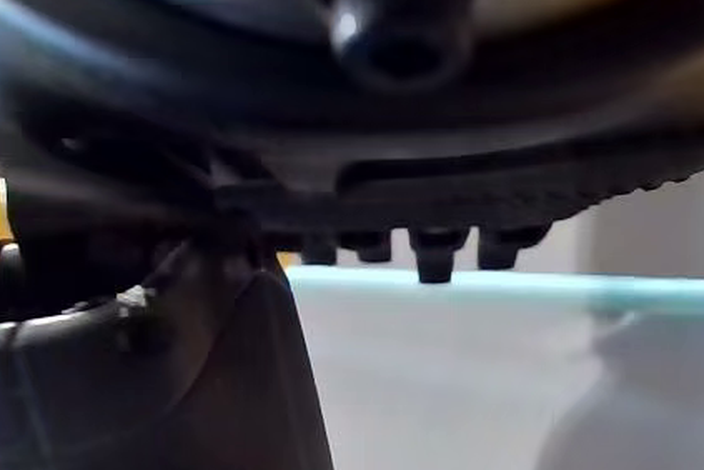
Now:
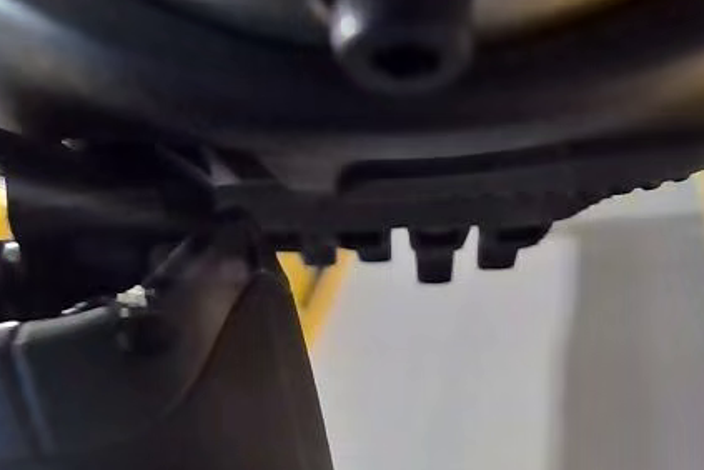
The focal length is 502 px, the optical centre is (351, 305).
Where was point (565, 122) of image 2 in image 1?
on the gripper
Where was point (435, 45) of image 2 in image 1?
on the gripper
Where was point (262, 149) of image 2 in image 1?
on the gripper
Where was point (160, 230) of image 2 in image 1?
on the gripper
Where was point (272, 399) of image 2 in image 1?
on the gripper
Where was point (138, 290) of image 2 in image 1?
on the gripper
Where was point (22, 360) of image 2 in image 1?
on the gripper
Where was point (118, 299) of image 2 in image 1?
on the gripper
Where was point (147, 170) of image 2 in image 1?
on the gripper
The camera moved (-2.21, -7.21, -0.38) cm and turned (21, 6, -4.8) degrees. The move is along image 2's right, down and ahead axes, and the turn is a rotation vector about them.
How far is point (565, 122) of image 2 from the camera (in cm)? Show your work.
In image 1: it moves with the camera, so can't triangulate
Estimated depth ≈ 6.0 cm
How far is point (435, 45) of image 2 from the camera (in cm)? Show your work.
In image 1: it moves with the camera, so can't triangulate
Estimated depth ≈ 5.1 cm
